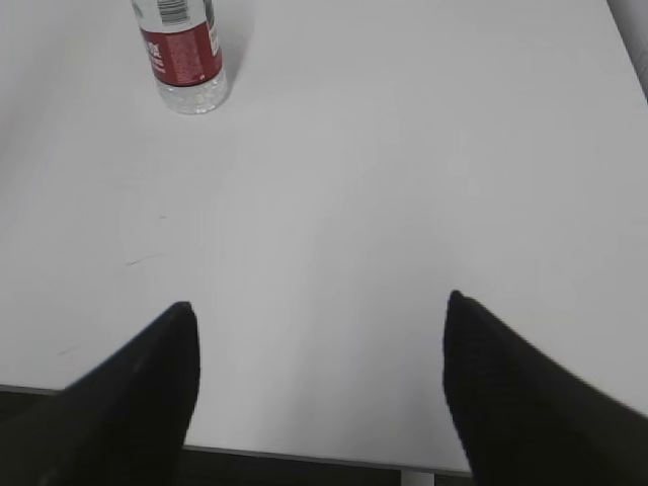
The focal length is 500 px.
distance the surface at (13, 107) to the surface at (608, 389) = 54cm
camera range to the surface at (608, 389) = 31cm
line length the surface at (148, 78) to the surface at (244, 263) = 24cm
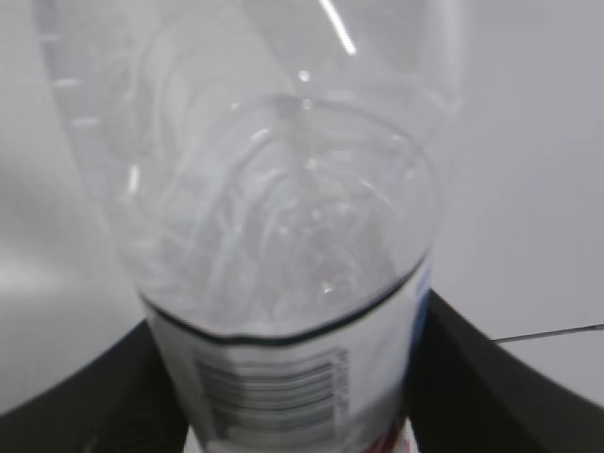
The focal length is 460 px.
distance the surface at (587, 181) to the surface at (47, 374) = 27cm
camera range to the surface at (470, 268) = 26cm
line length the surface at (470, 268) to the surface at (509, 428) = 21cm
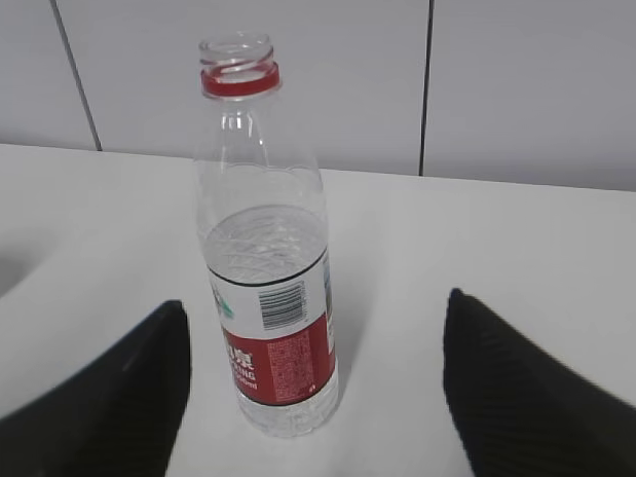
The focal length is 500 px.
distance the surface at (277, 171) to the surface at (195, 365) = 20cm
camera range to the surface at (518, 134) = 51cm
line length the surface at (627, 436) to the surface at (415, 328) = 31cm
